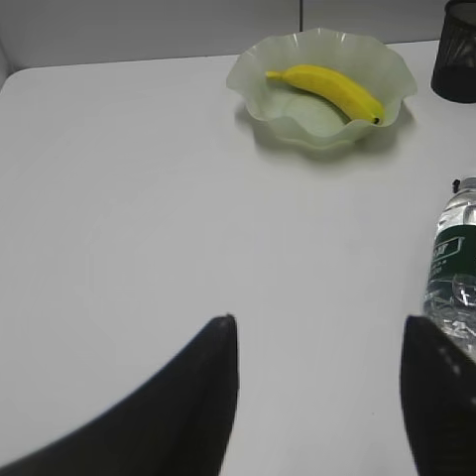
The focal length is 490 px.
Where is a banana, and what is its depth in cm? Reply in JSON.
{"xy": [328, 83], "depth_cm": 58.6}
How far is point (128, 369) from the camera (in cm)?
37.3
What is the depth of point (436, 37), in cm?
72.5
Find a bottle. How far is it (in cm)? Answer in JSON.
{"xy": [467, 275], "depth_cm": 36.9}
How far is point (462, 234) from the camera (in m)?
0.40
